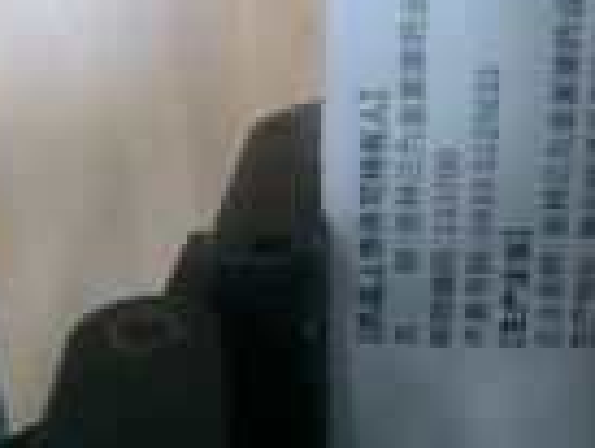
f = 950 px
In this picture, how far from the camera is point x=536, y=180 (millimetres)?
The image puts point x=536, y=180 at a depth of 75 millimeters.
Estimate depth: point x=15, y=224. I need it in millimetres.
From the viewpoint of this photo, point x=15, y=224 is 333 millimeters away.
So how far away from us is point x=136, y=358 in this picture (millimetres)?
The range from the camera to point x=136, y=358 is 71 millimeters.
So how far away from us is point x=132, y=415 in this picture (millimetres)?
Judging by eye, point x=132, y=415 is 65 millimeters from the camera.
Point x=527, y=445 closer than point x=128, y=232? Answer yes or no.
Yes.
